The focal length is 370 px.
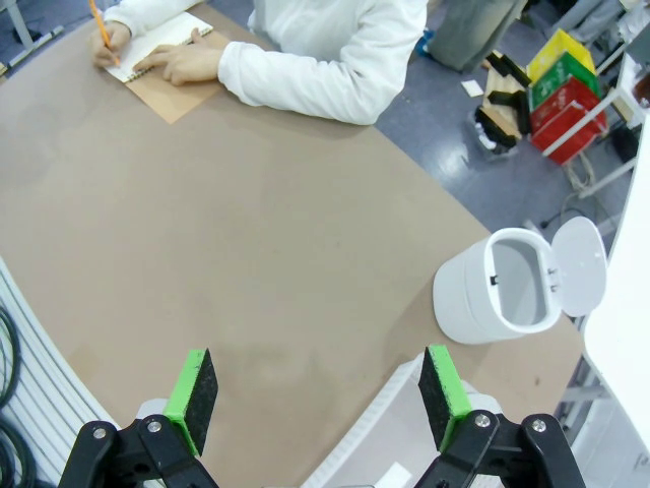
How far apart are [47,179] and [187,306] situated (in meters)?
0.321

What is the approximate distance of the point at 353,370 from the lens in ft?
1.545

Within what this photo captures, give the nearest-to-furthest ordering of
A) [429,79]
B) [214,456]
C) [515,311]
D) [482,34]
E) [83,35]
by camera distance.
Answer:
[214,456] < [515,311] < [83,35] < [482,34] < [429,79]

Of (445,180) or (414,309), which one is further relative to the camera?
(445,180)

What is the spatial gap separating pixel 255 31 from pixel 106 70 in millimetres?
330

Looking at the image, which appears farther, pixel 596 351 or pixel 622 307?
pixel 622 307

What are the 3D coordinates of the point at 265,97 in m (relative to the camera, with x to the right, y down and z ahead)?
(-0.094, -0.246, 0.536)

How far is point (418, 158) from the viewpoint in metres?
1.695

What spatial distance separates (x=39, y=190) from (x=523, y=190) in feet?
6.680

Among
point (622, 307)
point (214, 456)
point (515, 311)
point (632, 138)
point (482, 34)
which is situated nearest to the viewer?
point (214, 456)

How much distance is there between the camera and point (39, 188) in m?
0.451

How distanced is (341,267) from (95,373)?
14.43 inches

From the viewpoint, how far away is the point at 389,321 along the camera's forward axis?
0.500m

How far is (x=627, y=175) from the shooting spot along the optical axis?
6.997 ft

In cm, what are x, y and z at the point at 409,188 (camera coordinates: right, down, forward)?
(13.3, -10.6, 57.4)

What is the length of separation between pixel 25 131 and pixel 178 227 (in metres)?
0.374

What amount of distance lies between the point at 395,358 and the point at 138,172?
458 mm

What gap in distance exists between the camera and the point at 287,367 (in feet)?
1.496

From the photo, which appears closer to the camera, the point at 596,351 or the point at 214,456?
the point at 214,456

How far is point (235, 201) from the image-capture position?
509 mm

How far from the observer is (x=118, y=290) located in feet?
1.440

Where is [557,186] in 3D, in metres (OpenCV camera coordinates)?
(1.364, -0.405, 1.865)

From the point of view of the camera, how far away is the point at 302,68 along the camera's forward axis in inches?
20.27
